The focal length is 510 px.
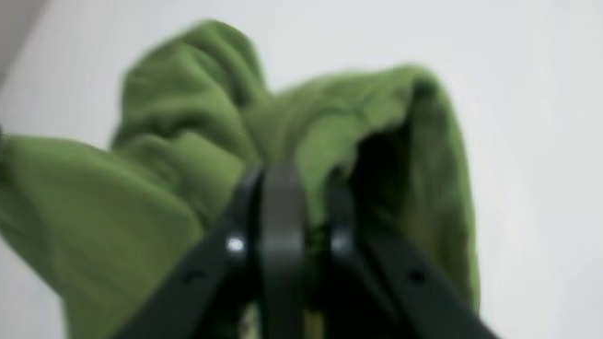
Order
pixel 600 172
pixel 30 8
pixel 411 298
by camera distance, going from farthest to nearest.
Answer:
pixel 30 8 > pixel 600 172 > pixel 411 298

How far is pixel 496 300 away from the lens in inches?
6.57

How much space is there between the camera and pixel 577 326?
0.485 feet

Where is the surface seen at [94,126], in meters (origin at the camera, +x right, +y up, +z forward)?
(-0.181, 0.036, 0.451)

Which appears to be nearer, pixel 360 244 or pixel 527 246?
pixel 360 244

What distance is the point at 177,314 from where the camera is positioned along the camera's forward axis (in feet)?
0.240

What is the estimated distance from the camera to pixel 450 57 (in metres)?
0.202

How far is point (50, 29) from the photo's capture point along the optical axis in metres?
0.600

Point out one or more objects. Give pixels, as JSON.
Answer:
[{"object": "t-shirt", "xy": [194, 202]}]

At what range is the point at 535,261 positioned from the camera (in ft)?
0.529

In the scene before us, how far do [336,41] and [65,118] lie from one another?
35.7 centimetres

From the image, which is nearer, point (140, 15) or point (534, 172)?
point (534, 172)

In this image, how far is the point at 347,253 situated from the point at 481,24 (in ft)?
0.453

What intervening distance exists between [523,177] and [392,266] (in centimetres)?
10.5

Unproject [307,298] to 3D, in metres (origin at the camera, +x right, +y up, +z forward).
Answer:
(0.001, -0.025, 0.095)

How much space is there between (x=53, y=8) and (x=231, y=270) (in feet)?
2.010

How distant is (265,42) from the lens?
11.46 inches

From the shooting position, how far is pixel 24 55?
2.176ft
